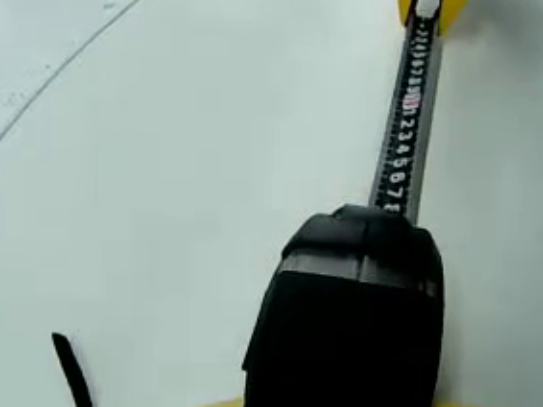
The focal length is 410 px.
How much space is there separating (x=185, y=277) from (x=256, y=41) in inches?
8.13

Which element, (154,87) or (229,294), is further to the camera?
(154,87)

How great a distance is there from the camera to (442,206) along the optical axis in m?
0.194

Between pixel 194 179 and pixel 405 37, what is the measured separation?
7.34 inches

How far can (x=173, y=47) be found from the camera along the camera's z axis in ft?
1.085

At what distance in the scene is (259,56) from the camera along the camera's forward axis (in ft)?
0.977

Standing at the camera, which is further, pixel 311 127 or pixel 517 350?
pixel 311 127

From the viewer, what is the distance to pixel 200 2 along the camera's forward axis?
382mm

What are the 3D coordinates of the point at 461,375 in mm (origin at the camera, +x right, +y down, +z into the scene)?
(75, 71, 143)

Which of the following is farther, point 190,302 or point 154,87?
point 154,87

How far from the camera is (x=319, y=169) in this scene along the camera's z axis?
0.722ft

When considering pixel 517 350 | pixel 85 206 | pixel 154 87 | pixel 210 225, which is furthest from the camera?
pixel 154 87

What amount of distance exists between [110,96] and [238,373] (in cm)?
23.5

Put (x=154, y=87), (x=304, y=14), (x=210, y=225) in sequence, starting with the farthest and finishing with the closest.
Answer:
(x=304, y=14) → (x=154, y=87) → (x=210, y=225)

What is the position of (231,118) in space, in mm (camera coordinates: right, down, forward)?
(-27, -54, 258)

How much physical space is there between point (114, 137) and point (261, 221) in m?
0.134

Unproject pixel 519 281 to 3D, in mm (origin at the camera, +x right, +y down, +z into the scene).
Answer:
(113, 37, 162)

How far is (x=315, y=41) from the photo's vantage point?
302 mm

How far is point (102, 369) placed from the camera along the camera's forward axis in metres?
0.170

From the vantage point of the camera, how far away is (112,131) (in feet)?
0.890

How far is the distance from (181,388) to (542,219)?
19.4cm

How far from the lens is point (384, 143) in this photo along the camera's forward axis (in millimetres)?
218

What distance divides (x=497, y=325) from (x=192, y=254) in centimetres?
14.7
